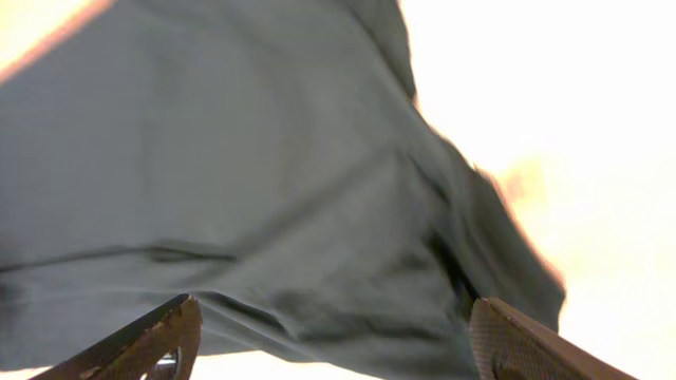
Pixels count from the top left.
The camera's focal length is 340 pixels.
[INFO] the black garment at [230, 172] along-axis offset from the gripper tips: 0.178 meters
[INFO] L/R of the black garment w.r.t. gripper: left
